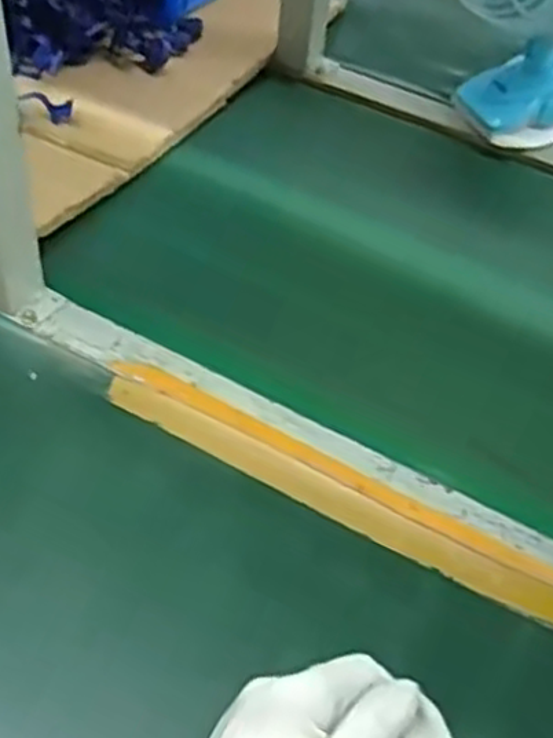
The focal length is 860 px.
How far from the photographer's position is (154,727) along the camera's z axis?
461 mm

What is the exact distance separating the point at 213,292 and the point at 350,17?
0.424 metres

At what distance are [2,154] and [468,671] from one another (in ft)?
1.354

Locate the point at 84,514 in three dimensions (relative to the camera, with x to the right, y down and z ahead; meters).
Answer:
(-0.119, 0.090, 0.540)

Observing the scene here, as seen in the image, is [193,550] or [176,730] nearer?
[176,730]

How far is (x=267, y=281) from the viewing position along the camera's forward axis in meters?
0.811

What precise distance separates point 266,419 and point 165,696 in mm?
186

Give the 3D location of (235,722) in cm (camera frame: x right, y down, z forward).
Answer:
(-1.8, 15.6, 38.3)

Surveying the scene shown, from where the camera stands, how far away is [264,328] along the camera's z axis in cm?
82.0

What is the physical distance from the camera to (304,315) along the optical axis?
2.707 feet

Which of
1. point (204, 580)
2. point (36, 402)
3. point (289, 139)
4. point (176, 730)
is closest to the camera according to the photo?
point (176, 730)

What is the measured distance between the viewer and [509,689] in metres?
0.468

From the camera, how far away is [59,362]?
0.593 m

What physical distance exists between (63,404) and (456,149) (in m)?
0.447

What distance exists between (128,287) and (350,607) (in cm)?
39.0

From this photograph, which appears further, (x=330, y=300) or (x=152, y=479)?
(x=330, y=300)

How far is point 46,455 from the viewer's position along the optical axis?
0.556 metres

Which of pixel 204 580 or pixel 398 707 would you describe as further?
pixel 204 580

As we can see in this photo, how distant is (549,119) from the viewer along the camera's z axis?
2.637 feet

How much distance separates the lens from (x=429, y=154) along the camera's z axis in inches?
31.72

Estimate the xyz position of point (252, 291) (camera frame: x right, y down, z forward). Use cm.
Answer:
(-2.3, -7.3, 81.0)

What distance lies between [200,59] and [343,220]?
22.1 cm

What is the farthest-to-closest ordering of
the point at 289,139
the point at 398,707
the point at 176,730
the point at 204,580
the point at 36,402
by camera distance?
the point at 289,139 → the point at 36,402 → the point at 204,580 → the point at 176,730 → the point at 398,707
